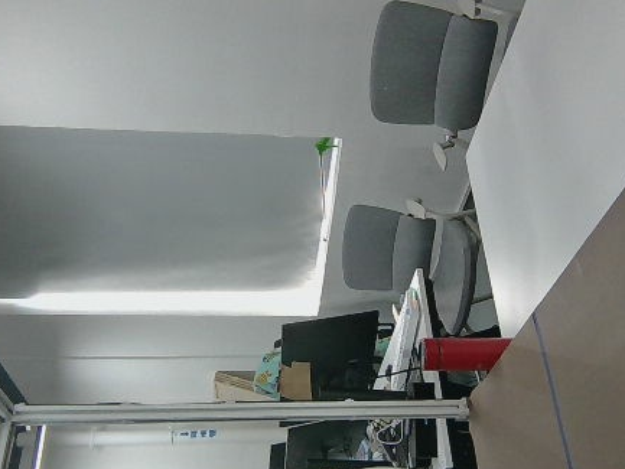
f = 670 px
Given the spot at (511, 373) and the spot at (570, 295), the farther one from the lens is the spot at (511, 373).
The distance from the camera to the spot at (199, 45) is 2.96 m.
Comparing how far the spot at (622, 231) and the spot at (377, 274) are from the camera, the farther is the spot at (377, 274).
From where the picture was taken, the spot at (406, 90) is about 2.51 m away.
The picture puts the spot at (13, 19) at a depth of 2.83 m.
